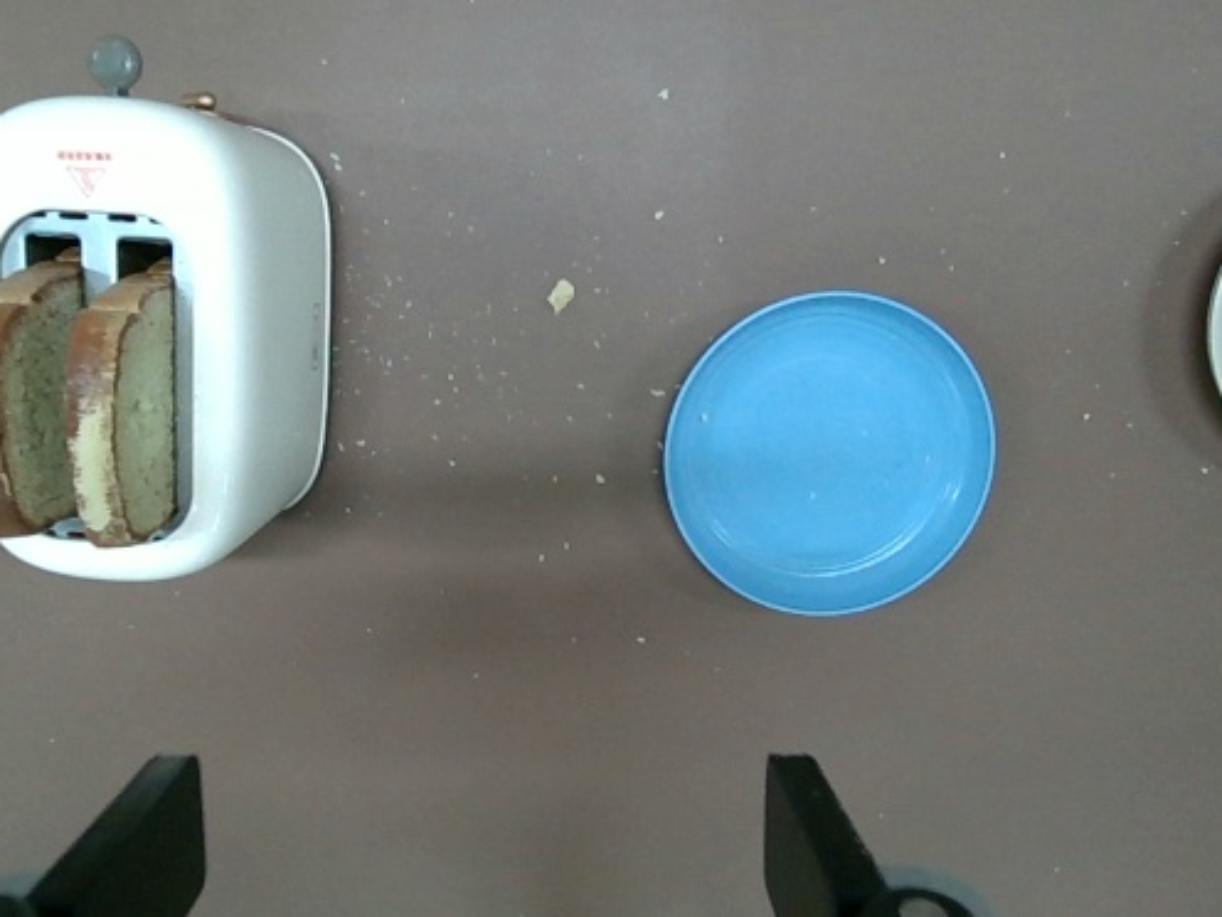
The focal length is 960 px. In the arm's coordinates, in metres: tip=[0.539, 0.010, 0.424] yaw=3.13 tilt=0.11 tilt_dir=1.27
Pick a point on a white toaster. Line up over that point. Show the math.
White toaster: at (131, 181)
Where the gripper would land: (553, 379)
Gap right in the image ≈ -0.177 m
Gap up in the image ≈ 0.116 m
Image right, in the arm's axes = (cos(yaw), sin(yaw)) = (cos(3.13), sin(3.13)) = (-1.000, 0.012)
Image up, in the arm's axes = (-sin(yaw), cos(yaw)) = (-0.012, -1.000)
Move = gap right · image right + gap up · image up = -0.177 · (-1.000, 0.012) + 0.116 · (-0.012, -1.000) = (0.176, -0.118) m
New position = tip + move = (0.539, 0.010) + (0.176, -0.118) = (0.715, -0.108) m
Length of the move = √(0.176² + (-0.118)²) = 0.212 m
Lined up to begin with (within 0.02 m)? 0.212 ≥ 0.02, so no
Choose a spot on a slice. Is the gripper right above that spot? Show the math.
Slice: at (6, 336)
Where the gripper would land: (553, 379)
Gap right in the image ≈ -0.206 m
Gap up in the image ≈ 0.056 m
Image right, in the arm's axes = (cos(yaw), sin(yaw)) = (cos(3.13), sin(3.13)) = (-1.000, 0.012)
Image up, in the arm's axes = (-sin(yaw), cos(yaw)) = (-0.012, -1.000)
Move = gap right · image right + gap up · image up = -0.206 · (-1.000, 0.012) + 0.056 · (-0.012, -1.000) = (0.205, -0.058) m
New position = tip + move = (0.539, 0.010) + (0.205, -0.058) = (0.744, -0.048) m
Length of the move = √(0.205² + (-0.058)²) = 0.213 m
Lined up (within 0.02 m)? 0.213 ≥ 0.02, so no
